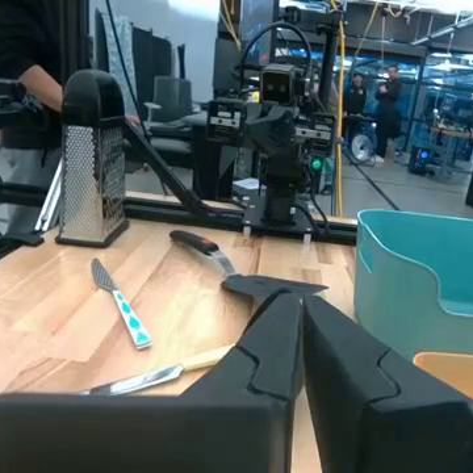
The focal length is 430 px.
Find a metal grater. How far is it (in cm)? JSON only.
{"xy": [93, 222], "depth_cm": 61.7}
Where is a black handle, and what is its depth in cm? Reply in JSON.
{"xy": [181, 237], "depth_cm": 65.6}
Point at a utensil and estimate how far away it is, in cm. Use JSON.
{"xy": [141, 337], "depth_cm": 41.0}
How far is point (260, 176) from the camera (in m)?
0.739
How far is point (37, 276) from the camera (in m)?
0.513
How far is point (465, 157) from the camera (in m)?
6.197
